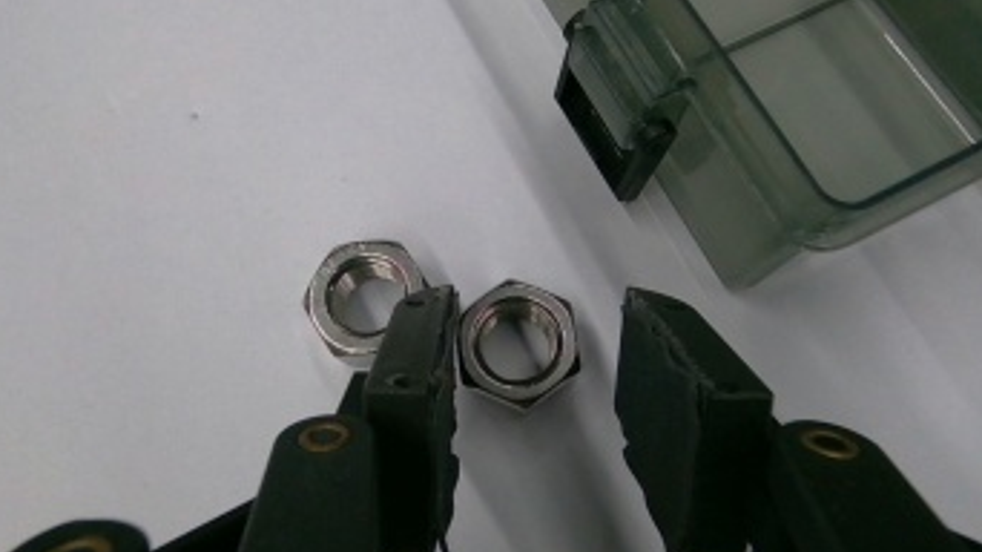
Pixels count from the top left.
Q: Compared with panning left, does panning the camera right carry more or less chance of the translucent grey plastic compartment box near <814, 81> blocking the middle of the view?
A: more
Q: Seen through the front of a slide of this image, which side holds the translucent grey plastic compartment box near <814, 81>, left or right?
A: right
